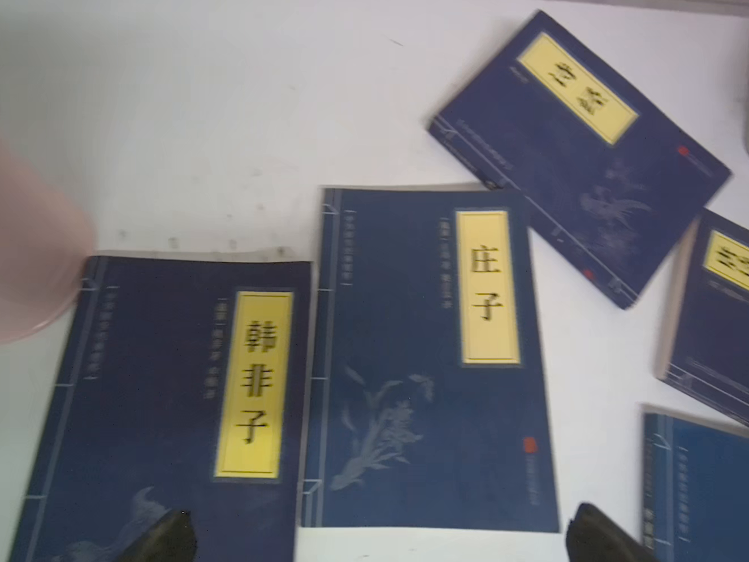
**Question:** Side offset from my fingertips to the book at (x=553, y=129)? Report lengths in centimeters. Use a full sentence.
**Answer:** The arm's lateral step to align the jaws with the book at (x=553, y=129) is 13.0 cm to the right.

**Question:** Side offset from my fingertips to the yellow title label at (x=553, y=66)? Report lengths in centimeters. Use a full sentence.
**Answer:** The arm's lateral step to align the jaws with the yellow title label at (x=553, y=66) is 13.6 cm to the right.

**Question:** What up/down adjustment of the end effector, in its own frame, centers it on the book at (x=553, y=129)? Report lengths in centimeters. Use a full sentence.
**Answer:** The up/down offset of the book at (x=553, y=129) from the tool axis, in the gripper's frame, is 7.3 cm up.

**Question:** Tell me the distance from the viewpoint to the yellow title label at (x=553, y=66). Report lengths in centimeters. Use a full sentence.
**Answer:** The yellow title label at (x=553, y=66) is at a depth of 30.5 cm.

**Question:** Along the approach axis only, how far from the fingertips to the book at (x=553, y=129)? Report lengths in centimeters. Use a full sentence.
**Answer:** Counting only the direction the gripper points, the book at (x=553, y=129) is ahead of the jaw tips by 25.7 cm.

